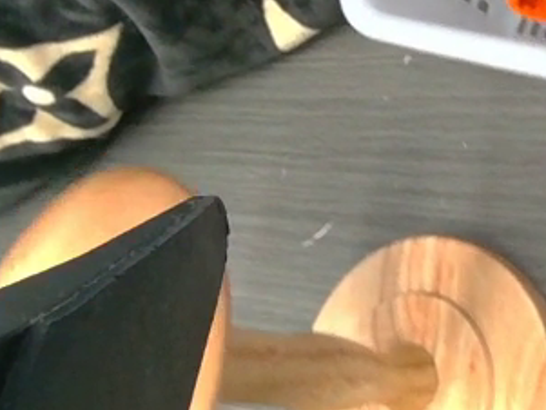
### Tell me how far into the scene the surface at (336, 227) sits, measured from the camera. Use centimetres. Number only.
49.3

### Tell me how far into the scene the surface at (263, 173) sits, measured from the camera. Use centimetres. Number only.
54.7

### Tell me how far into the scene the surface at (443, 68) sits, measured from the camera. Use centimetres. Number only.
46.4

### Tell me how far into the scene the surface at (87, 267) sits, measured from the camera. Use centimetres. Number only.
11.6

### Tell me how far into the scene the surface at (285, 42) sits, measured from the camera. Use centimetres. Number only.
52.1

